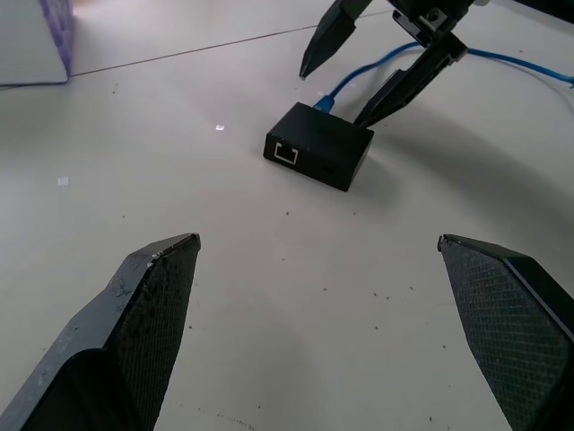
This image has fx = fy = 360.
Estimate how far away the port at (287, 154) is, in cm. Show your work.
Physical size ~ 1.4 cm
Edge pixels: (275, 150), (296, 158)
Apparent size = sqrt((296 - 275)**2 + (158 - 150)**2) = 22 px
Distance = focal length * physical size / apparent size = 360 * 1.4 / 22 = 22.9 cm
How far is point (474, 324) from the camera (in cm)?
8.5
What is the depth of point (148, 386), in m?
0.067
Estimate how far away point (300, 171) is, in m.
0.218
